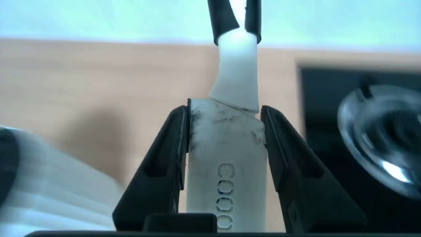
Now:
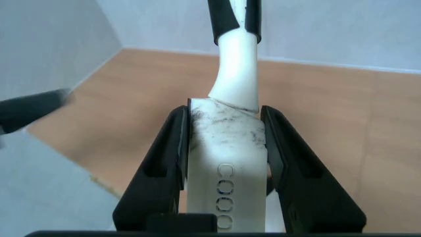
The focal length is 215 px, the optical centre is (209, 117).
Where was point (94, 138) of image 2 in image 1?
out of view
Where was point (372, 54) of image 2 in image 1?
hidden
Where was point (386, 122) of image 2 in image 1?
hidden
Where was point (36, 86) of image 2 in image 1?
out of view
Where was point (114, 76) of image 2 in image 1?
out of view
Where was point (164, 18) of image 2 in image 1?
out of view
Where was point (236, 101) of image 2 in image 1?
moved
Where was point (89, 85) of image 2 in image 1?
out of view
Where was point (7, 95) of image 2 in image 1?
out of view
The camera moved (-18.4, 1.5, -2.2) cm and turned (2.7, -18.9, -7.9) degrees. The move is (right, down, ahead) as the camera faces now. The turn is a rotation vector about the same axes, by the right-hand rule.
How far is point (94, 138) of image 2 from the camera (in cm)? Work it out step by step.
Match in image 1: out of view, so can't triangulate
Estimated depth ≈ 74.2 cm
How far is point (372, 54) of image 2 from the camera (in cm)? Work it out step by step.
Match in image 1: hidden, so can't triangulate
Estimated depth ≈ 55.0 cm
